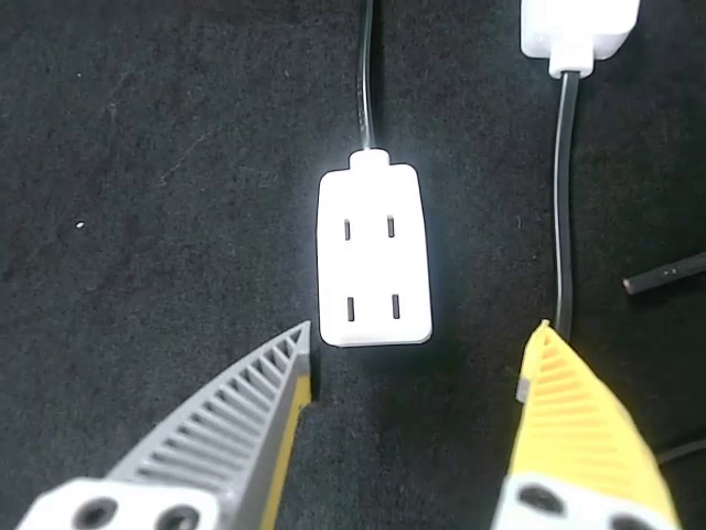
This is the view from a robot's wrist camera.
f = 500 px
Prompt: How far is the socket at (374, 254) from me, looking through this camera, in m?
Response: 0.132 metres

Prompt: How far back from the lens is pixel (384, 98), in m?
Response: 0.158 metres

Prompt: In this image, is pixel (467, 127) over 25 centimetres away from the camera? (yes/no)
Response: No

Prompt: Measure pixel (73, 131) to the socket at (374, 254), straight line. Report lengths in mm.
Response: 114 millimetres

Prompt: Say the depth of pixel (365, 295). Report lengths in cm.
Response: 13.1 centimetres

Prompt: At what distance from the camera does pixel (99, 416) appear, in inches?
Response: 6.1 inches

